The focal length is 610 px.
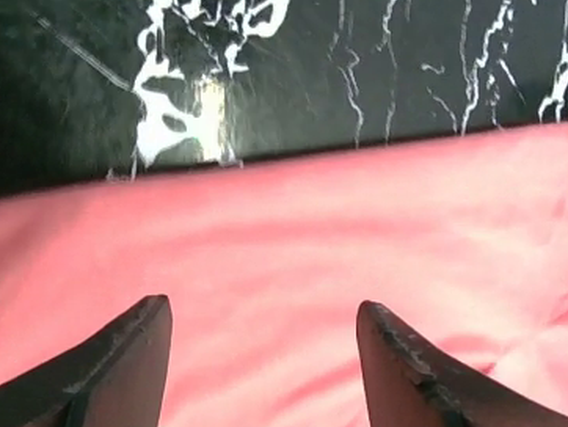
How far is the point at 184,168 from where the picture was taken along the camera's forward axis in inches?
7.77

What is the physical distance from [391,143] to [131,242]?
116 millimetres

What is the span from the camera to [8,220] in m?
0.168

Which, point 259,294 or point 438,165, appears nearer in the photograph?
point 259,294

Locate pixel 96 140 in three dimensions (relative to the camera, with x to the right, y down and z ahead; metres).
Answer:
(-0.055, -0.021, 0.178)

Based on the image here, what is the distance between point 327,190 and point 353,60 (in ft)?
0.160

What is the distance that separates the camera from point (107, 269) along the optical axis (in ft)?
0.621

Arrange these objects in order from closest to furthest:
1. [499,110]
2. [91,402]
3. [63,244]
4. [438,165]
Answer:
[91,402] → [63,244] → [438,165] → [499,110]

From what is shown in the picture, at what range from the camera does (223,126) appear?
20.2 cm

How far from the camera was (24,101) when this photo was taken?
0.163m

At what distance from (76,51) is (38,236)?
0.174 feet

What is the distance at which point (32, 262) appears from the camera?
0.572 ft

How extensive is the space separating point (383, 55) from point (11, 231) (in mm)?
147

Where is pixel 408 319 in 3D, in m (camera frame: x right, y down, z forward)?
(0.058, 0.049, 0.283)

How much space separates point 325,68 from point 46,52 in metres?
0.098

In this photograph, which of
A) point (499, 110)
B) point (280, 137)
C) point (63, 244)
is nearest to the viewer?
point (63, 244)

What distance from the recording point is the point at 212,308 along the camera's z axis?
0.217m

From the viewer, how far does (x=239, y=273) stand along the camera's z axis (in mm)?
219

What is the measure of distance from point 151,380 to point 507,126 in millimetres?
230

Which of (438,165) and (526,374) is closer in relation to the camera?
(438,165)

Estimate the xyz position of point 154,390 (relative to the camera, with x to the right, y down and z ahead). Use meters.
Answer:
(-0.027, 0.037, 0.127)

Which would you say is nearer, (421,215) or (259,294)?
(259,294)

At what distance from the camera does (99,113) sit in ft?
0.577
